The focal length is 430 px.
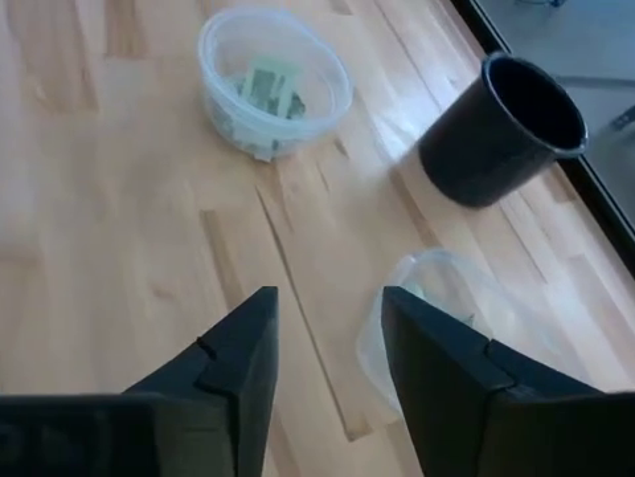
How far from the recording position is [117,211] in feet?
0.794

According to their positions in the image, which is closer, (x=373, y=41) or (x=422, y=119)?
(x=422, y=119)

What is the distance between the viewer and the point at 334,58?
0.307m

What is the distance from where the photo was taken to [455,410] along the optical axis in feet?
0.230

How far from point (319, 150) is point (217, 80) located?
0.105 m

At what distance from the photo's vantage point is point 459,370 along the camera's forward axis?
0.223ft

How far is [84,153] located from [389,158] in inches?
9.05

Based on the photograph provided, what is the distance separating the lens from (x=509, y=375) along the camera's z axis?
0.064 meters

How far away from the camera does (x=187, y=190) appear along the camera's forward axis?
0.268 metres

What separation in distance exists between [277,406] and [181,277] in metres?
0.088

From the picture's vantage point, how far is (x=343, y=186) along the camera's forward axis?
1.069 ft

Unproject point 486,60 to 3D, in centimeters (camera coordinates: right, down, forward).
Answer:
(12.5, -13.2, 32.2)

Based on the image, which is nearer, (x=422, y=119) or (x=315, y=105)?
(x=315, y=105)

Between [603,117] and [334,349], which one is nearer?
[334,349]

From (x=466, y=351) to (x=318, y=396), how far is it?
186 mm

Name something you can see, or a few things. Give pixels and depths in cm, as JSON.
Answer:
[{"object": "black cup", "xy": [500, 129], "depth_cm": 30.9}]

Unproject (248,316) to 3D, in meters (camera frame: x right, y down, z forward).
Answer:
(-0.014, 0.016, 0.086)

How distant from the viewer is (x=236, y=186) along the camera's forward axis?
0.285 m
